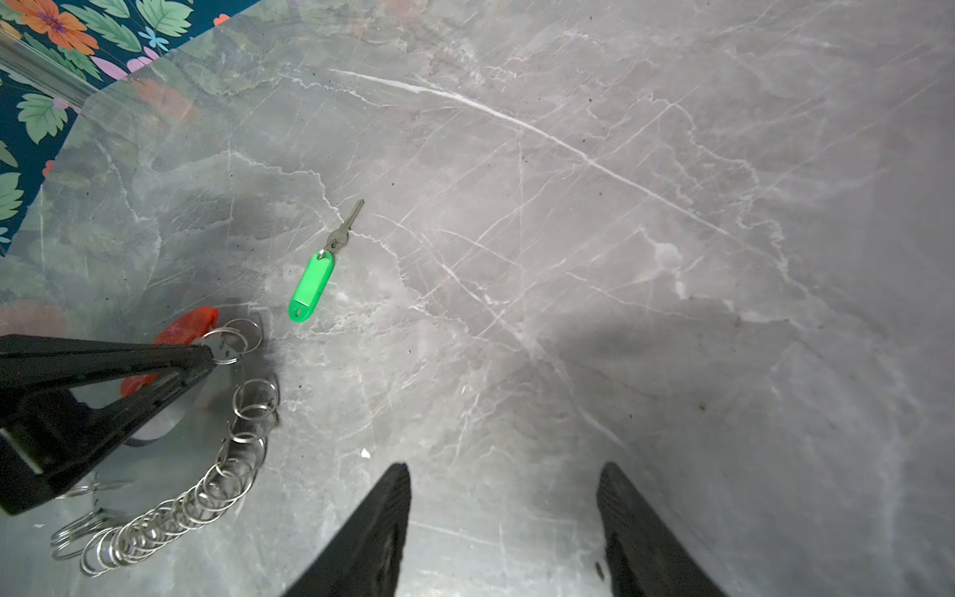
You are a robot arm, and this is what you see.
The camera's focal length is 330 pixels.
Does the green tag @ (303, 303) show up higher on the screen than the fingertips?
Yes.
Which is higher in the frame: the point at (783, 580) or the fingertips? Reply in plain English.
The fingertips are higher in the frame.
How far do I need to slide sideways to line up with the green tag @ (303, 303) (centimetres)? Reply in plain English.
Lining my fingers up with the green tag @ (303, 303) takes a sideways move of 12.9 centimetres to the left.
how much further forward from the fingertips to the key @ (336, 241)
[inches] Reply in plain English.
Moving straight along its axis, the tool tip reaches the level of the key @ (336, 241) after 6.3 inches.
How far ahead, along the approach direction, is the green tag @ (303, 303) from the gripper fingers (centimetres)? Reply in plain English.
The axial distance from the jaws to the green tag @ (303, 303) is 13.4 centimetres.
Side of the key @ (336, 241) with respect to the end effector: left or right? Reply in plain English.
Relative to the gripper, the key @ (336, 241) is on the left.
